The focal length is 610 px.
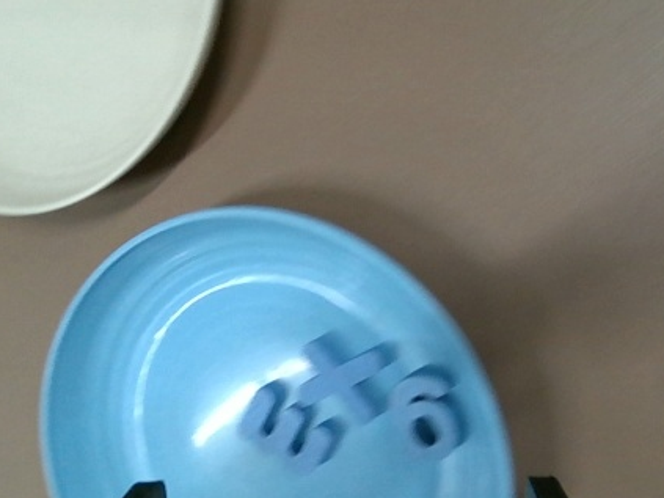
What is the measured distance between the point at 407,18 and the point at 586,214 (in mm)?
97

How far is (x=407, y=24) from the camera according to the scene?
224 millimetres

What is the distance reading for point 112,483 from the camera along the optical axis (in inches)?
11.03

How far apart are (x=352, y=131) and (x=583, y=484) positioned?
0.518 feet

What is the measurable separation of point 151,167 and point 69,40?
0.217 feet

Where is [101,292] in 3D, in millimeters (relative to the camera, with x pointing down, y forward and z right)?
(18, 258, -94)

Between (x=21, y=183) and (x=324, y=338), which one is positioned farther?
(x=21, y=183)

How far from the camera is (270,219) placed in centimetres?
22.3

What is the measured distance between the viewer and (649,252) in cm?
19.8

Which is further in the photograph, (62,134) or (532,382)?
(62,134)

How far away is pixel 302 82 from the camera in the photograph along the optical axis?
0.241 m

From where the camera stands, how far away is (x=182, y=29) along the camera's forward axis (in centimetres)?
25.3

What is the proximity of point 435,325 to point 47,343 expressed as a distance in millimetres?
197

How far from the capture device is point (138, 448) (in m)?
0.280

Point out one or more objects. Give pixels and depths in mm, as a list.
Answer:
- blue plate (104, 343): 270 mm
- beige plate (41, 29): 282 mm

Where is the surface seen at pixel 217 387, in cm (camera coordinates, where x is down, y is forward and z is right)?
(5.9, 26.3, -4.8)

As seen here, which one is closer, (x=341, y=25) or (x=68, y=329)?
(x=341, y=25)

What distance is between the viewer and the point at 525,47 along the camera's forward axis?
0.684 feet
